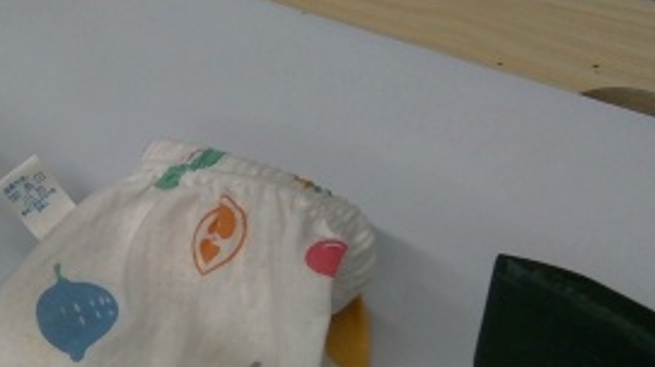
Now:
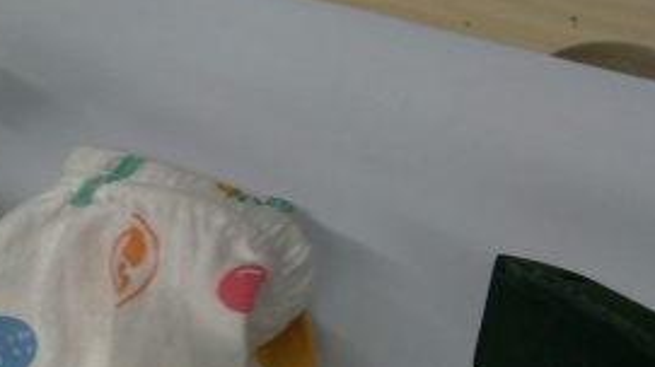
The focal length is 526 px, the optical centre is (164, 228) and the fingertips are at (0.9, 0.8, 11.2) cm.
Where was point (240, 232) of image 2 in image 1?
[320, 214]
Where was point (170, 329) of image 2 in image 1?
[255, 293]
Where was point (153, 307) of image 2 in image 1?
[240, 274]
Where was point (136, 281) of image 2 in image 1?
[225, 251]
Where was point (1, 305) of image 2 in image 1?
[84, 272]
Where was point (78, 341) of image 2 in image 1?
[157, 307]
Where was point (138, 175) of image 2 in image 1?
[222, 164]
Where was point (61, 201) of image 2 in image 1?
[147, 184]
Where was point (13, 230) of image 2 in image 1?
[100, 206]
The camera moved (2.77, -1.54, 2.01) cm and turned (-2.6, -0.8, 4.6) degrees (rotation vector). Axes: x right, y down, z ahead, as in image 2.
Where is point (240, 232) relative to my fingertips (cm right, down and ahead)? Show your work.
Same point in image 1: (320, 214)
Lens distortion: small
Without the rotation = (320, 214) rotated by (2.6, 0.8, -4.6) degrees = (326, 177)
Parallax in x = 326 - 240 = 86 px
Pixels from centre = 326 - 164 = 162 px
Depth = (focal length * move right - pixels from centre * move ahead) / parallax = (526 * 2.77 - 162 * 2.01) / 86 = (1457.02 - 325.62) / 86 = 1131.4 / 86 = 13.2 cm
Right of the camera = (x - centre x) * depth / focal length = (240 - 164) * 13.2 / 526 = 1.9 cm
Down from the camera = (y - centre y) * depth / focal length = (232 - 228) * 13.2 / 526 = 0.1 cm
Offset = (right, down, depth) - fingertips = (1.9, 0.1, 13.2) - (0.9, 0.8, 11.2) = (1.0, -0.7, 2.0) cm
Between the fingers? no
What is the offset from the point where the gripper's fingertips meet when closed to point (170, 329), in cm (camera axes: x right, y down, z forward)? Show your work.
Same point in image 1: (255, 293)
Lens distortion: small
Without the rotation = (255, 293) rotated by (2.6, 0.8, -4.6) degrees = (266, 261)
Parallax in x = 266 - 170 = 96 px
Pixels from centre = 266 - 164 = 102 px
Depth = (focal length * move right - pixels from centre * move ahead) / parallax = (526 * 2.77 - 102 * 2.01) / 96 = (1457.02 - 205.02) / 96 = 1252 / 96 = 13.0 cm
Right of the camera = (x - centre x) * depth / focal length = (170 - 164) * 13.0 / 526 = 0.1 cm
Down from the camera = (y - centre y) * depth / focal length = (329 - 228) * 13.0 / 526 = 2.5 cm
Offset = (right, down, depth) - fingertips = (0.1, 2.5, 13.0) - (0.9, 0.8, 11.2) = (-0.8, 1.7, 1.8) cm
Between the fingers? no
